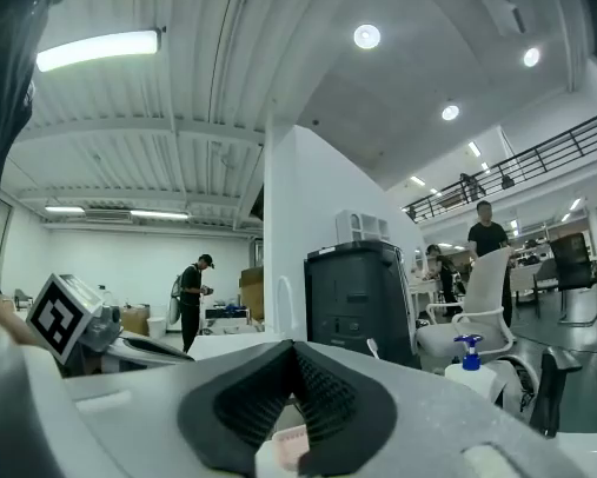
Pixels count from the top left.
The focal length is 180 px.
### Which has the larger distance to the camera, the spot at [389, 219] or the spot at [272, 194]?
The spot at [389, 219]

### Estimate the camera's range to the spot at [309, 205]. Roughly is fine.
Roughly 2.4 metres

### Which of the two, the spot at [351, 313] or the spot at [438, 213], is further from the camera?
The spot at [438, 213]

